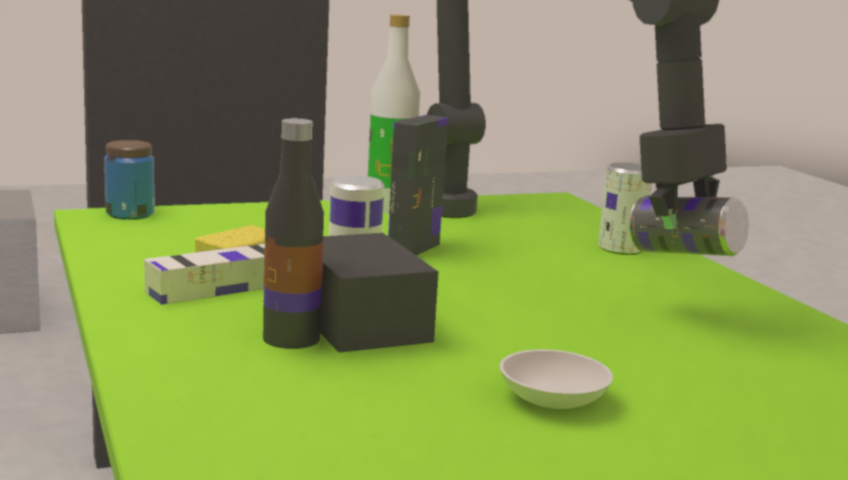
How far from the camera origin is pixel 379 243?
120.6 cm

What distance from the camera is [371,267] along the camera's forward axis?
1116mm

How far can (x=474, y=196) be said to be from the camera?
1.67 metres

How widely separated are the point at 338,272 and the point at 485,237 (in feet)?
1.66

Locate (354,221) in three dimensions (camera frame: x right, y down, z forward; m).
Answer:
(-0.084, -0.022, 1.299)

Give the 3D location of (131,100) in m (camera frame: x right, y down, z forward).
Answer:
(-0.678, -0.323, 2.480)

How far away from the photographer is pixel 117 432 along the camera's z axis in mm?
896

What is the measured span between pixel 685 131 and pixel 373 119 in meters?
0.60

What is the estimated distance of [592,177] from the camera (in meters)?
6.55

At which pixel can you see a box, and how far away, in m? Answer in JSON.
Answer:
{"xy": [417, 182], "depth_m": 1.415}

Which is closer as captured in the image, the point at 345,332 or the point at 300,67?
the point at 345,332

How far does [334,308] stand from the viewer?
1.10m

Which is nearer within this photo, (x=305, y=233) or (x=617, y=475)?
(x=617, y=475)

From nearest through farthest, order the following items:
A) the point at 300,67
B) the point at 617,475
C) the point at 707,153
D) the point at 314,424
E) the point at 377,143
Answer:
the point at 617,475
the point at 314,424
the point at 707,153
the point at 377,143
the point at 300,67

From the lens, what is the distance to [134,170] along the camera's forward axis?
4.981 feet

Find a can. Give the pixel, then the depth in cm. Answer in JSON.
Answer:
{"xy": [693, 228], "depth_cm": 119.2}

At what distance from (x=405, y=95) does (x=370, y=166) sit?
12.7 centimetres

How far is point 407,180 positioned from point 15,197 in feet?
8.83

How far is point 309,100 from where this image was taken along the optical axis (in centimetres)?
263.8
